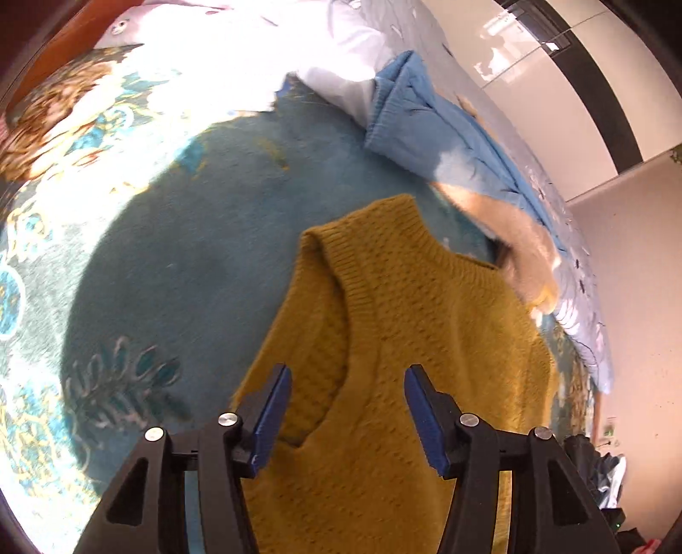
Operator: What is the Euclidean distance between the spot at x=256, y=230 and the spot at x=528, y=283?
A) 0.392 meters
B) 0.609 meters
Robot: A
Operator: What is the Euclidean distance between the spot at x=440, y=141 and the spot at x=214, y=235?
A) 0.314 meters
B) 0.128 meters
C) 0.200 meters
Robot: A
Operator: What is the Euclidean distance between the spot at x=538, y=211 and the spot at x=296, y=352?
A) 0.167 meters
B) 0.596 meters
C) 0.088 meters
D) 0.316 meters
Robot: B
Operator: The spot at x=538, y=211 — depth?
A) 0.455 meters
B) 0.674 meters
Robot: A
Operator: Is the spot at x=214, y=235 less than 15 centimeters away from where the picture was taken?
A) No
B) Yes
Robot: A
